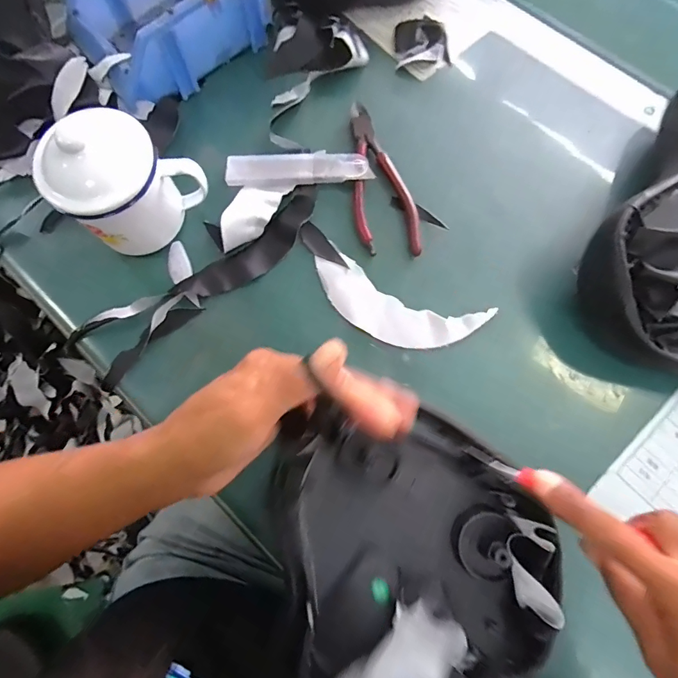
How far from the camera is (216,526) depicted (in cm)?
45.7

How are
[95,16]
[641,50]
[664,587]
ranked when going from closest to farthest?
[664,587], [95,16], [641,50]

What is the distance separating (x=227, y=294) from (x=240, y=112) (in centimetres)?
20.1

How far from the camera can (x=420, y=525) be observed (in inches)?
11.45

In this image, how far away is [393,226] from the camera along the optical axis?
37.6 cm

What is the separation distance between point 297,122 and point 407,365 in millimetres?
259

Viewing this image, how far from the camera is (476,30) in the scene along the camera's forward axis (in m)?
0.43

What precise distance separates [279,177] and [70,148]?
16.4cm

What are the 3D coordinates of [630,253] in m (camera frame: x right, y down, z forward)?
(0.204, -0.061, 0.307)

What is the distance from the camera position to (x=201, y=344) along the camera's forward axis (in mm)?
357

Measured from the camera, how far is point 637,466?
0.34 m

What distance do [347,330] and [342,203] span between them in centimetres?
11.7

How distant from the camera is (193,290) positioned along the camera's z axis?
1.163ft

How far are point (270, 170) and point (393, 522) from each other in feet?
0.99

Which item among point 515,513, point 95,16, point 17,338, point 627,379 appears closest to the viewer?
point 515,513

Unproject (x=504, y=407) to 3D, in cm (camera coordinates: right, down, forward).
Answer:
(12.8, 5.3, 34.0)

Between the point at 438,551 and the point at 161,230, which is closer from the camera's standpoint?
the point at 438,551

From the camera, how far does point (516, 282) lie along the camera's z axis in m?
0.36

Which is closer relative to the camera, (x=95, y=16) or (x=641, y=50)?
(x=95, y=16)

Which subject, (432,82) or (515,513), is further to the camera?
(432,82)

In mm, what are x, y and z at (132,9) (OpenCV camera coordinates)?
(-213, -340, 414)

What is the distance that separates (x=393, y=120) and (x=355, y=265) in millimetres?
151

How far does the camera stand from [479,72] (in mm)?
413
